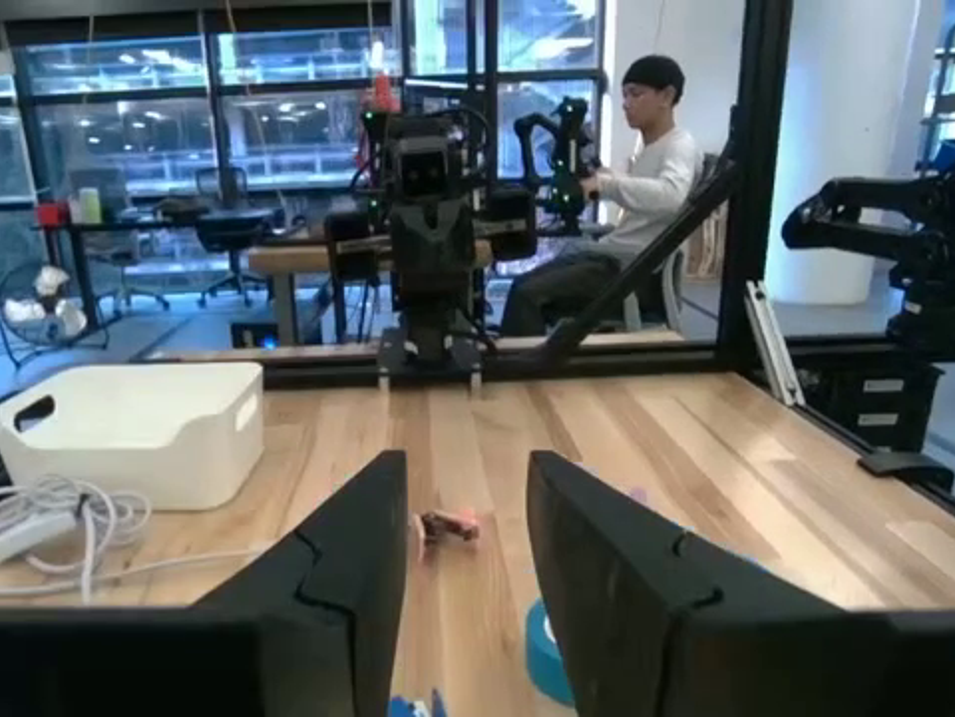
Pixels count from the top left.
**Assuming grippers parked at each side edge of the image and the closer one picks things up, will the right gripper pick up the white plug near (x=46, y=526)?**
No

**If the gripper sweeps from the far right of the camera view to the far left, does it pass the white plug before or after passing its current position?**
After

